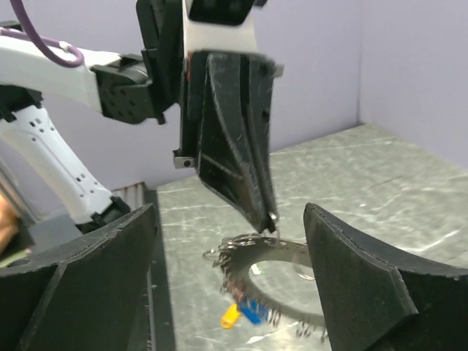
Q: How far does the yellow key sit from the gripper fingertips in millimeters? Just the number.
A: 371
